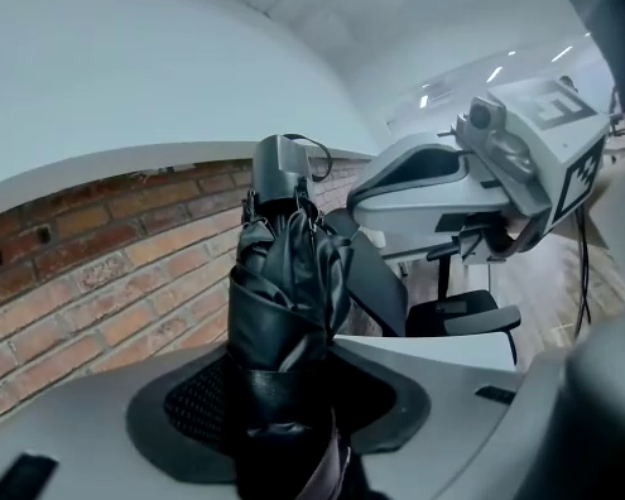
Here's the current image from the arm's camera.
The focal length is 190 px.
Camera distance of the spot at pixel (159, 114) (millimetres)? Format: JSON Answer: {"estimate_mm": 249}
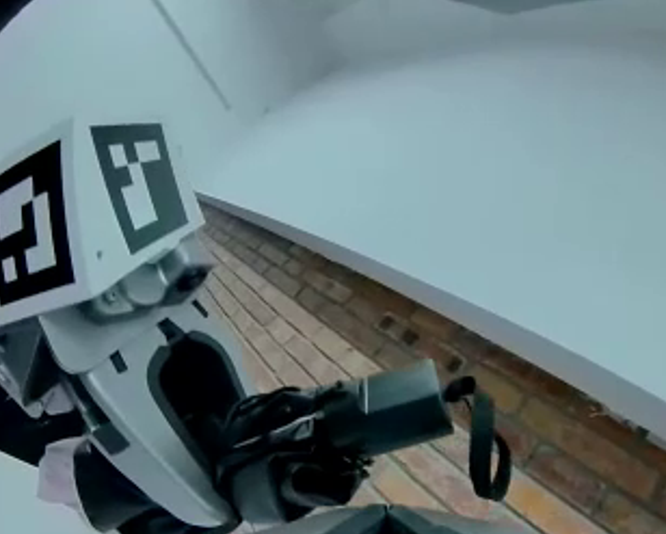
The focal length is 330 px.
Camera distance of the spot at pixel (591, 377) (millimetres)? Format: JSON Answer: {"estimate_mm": 314}
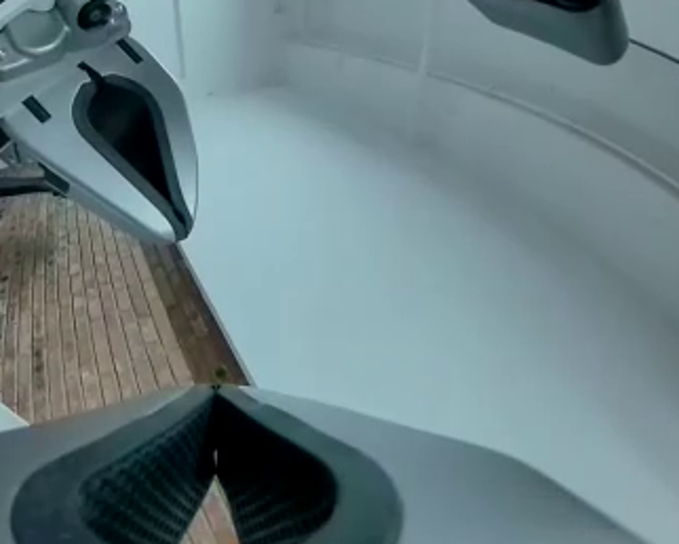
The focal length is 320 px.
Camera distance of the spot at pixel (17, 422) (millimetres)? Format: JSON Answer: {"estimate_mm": 535}
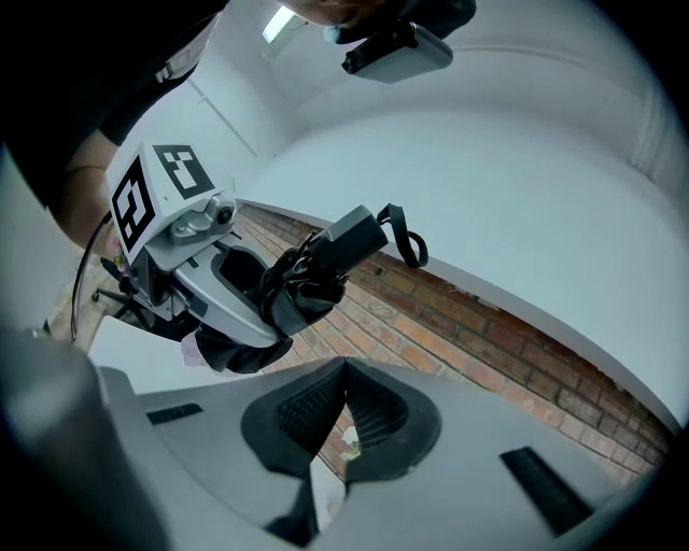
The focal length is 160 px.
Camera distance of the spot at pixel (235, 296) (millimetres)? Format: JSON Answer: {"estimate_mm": 111}
